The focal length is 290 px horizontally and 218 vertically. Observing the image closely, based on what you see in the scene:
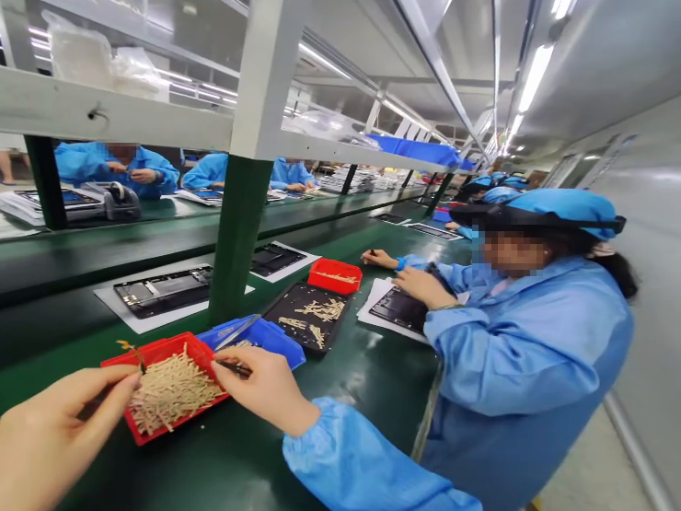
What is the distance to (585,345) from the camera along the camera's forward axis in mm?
497

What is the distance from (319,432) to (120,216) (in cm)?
101.4

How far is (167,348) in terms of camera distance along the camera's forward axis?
0.395 m

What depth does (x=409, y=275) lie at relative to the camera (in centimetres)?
65.4

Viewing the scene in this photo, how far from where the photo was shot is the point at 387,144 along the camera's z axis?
73.42 inches

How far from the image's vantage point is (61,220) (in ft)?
2.257

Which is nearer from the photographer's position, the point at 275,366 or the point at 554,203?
the point at 275,366

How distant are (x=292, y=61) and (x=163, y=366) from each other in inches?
21.08

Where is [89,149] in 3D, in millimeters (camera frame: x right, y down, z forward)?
(-966, -541, 946)

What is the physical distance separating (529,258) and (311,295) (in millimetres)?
460

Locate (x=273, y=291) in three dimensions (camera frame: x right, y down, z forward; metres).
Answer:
(-0.163, 0.114, 0.669)

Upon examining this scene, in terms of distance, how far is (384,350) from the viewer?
23.04 inches

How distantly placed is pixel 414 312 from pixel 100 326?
0.661 metres

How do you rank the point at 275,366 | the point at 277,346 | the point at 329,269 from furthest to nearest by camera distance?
the point at 329,269 → the point at 277,346 → the point at 275,366

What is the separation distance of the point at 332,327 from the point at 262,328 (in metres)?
0.156

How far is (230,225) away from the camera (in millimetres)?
375

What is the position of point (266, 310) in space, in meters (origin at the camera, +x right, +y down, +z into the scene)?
(-0.157, 0.153, 0.587)

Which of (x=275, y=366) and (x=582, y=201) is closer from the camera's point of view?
(x=275, y=366)

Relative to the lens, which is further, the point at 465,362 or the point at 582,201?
the point at 582,201

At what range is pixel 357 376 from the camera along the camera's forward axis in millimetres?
497

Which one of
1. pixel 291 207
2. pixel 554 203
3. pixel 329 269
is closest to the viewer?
pixel 554 203

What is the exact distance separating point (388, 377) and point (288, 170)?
212.7 cm

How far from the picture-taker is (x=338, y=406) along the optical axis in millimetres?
327
